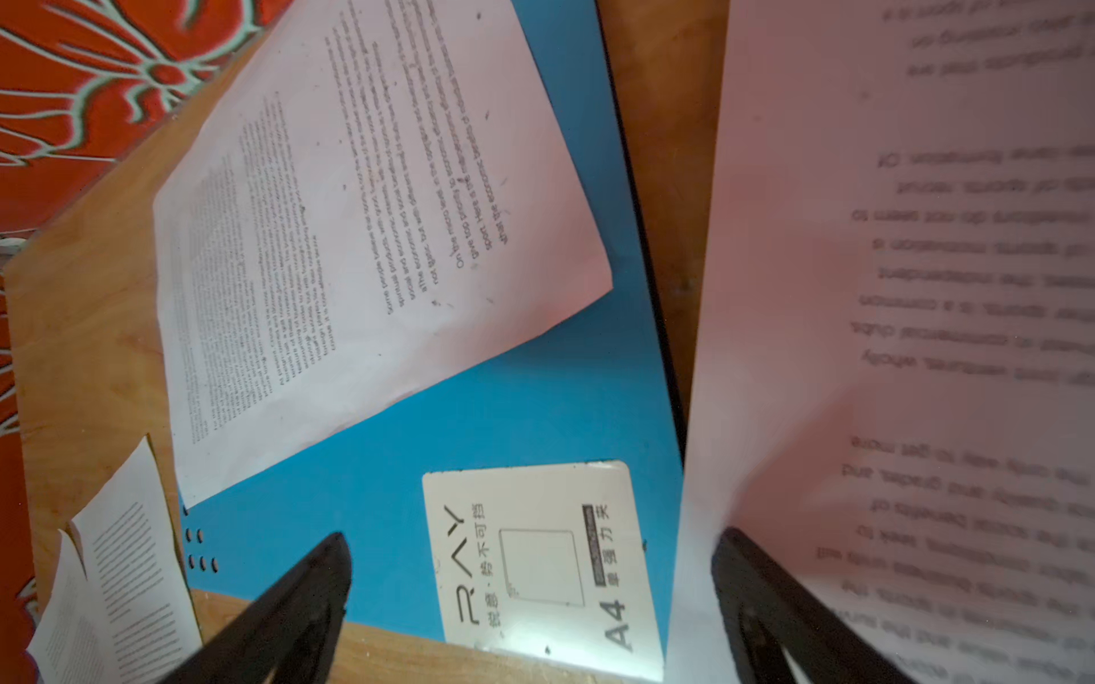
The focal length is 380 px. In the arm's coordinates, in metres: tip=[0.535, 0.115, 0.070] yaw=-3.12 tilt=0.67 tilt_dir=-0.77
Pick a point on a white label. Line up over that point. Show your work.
White label: at (534, 533)
Where the gripper would land: (572, 504)
Gap right in the image ≈ -0.013 m
Gap up in the image ≈ -0.012 m
Image right, in the arm's axes = (cos(yaw), sin(yaw)) = (cos(-3.12), sin(-3.12)) = (-1.000, -0.022)
Image up, in the arm's axes = (-sin(yaw), cos(yaw)) = (0.022, -1.000)
Move = gap right * image right + gap up * image up = -0.013 * (-1.000, -0.022) + (-0.012) * (0.022, -1.000) = (0.013, 0.012) m
Target = tip + move = (0.535, 0.115) + (0.013, 0.012) = (0.548, 0.127) m
Distance to move = sqrt(0.013^2 + 0.012^2) = 0.018 m
Already lined up (within 0.02 m)? 0.018 < 0.02, so yes
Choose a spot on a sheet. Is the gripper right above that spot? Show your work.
Sheet: at (378, 238)
Where the gripper would land: (572, 504)
Gap right in the image ≈ -0.087 m
Gap up in the image ≈ 0.085 m
Image right, in the arm's axes = (cos(yaw), sin(yaw)) = (cos(-3.12), sin(-3.12)) = (-1.000, -0.022)
Image up, in the arm's axes = (-sin(yaw), cos(yaw)) = (0.022, -1.000)
Move = gap right * image right + gap up * image up = -0.087 * (-1.000, -0.022) + 0.085 * (0.022, -1.000) = (0.089, -0.083) m
Target = tip + move = (0.535, 0.115) + (0.089, -0.083) = (0.624, 0.032) m
Distance to move = sqrt(0.089^2 + (-0.083)^2) = 0.122 m
Lined up (within 0.02 m)? 0.122 >= 0.02, so no
